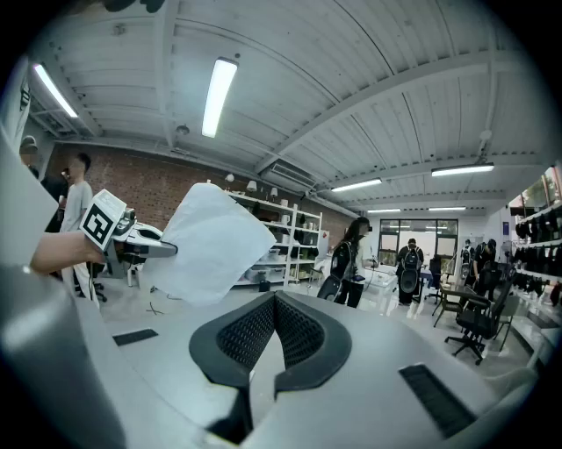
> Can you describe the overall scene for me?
This is a wide fisheye view of a large indoor workspace with a pale ceiling, long strip lights and a brick wall. Several people are standing around the room, some of them wearing dark gear on their backs. There are also shelves, tables and office chairs.
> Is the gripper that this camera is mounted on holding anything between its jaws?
No, the jaws at the bottom of the view look empty.
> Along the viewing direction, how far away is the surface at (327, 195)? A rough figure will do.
about 455 centimetres
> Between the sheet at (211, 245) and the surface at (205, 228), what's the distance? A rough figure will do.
about 4 centimetres
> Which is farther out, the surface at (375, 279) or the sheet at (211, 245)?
the surface at (375, 279)
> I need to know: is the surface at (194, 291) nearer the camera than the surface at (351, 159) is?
yes
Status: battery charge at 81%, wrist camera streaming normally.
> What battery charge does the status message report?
81%
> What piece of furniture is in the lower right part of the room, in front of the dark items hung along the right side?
It is a black office chair.
